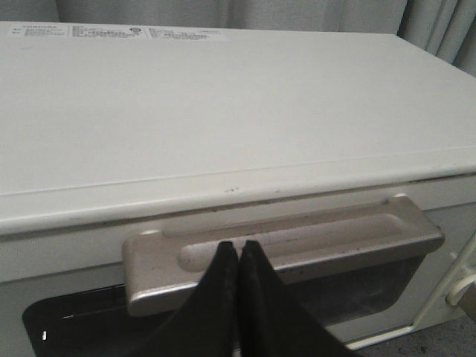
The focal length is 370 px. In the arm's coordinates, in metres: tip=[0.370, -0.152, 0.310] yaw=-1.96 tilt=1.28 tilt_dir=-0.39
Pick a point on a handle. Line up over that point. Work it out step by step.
Handle: at (316, 245)
Going straight down, the gripper lands at: (237, 268)
Offset right in the picture: about 0.031 m
Offset up in the picture: about 0.024 m
Picture right, in the arm's axes = (cos(yaw), sin(yaw)) = (cos(-1.96), sin(-1.96)) = (-0.379, -0.925)
Picture up, in the arm's axes = (-sin(yaw), cos(yaw)) = (0.925, -0.379)
Move = offset right * picture right + offset up * picture up = 0.031 * (-0.379, -0.925) + 0.024 * (0.925, -0.379) = (0.010, -0.038) m
Goal = tip + move = (0.370, -0.152) + (0.010, -0.038) = (0.380, -0.190) m
Length of the move = sqrt(0.010^2 + (-0.038)^2) = 0.039 m
Lined up to begin with (within 0.02 m)? 0.039 >= 0.02, so no
